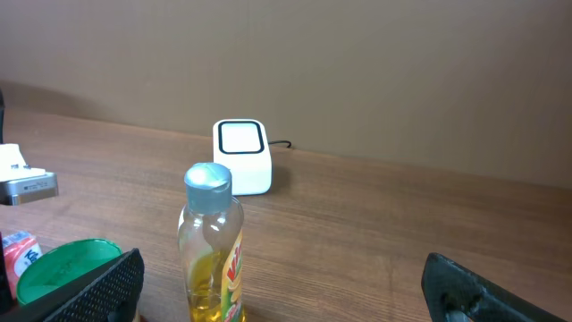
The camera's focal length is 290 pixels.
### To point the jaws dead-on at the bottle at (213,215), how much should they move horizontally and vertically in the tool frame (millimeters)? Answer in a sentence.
To center the bottle at (213,215) on the tool axis, the gripper moves 47 mm left and 43 mm down.

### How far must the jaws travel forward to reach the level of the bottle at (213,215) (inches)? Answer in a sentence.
The axial distance from the jaws to the bottle at (213,215) is 3.5 in.

